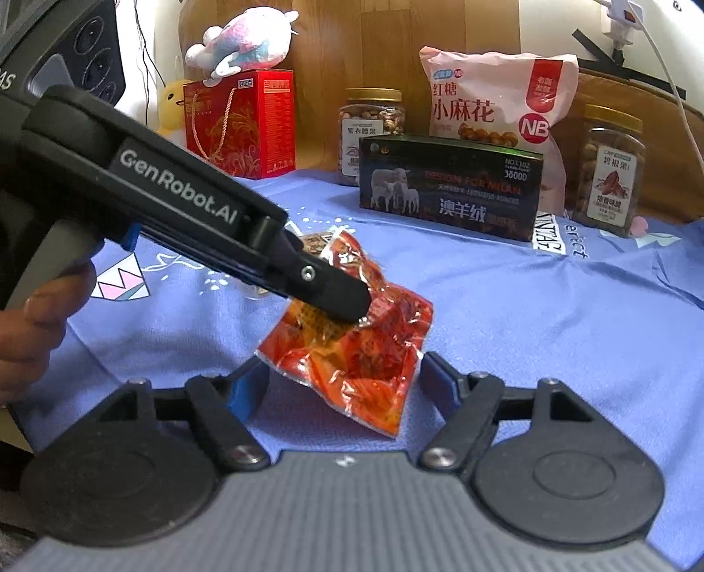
> What depth does the camera see the red gift box @ [240, 123] at? A rough figure will do. Use a full sentence.
The camera's distance to the red gift box @ [240, 123] comes out to 0.50 metres.
> Is the spot at pixel [362, 470] at less than 0.091 metres from the camera? Reply YES or NO.
YES
> Along the viewing direction, how far away is the plush toy @ [247, 44]? A rough figure will do. Use a full sentence.
The distance between the lens and the plush toy @ [247, 44] is 0.40 metres.
> How far away does the spot at pixel [84, 448] sit from the point where this was shot? A rough figure will do. Use a full sentence.
The spot at pixel [84, 448] has a depth from the camera of 0.05 metres.
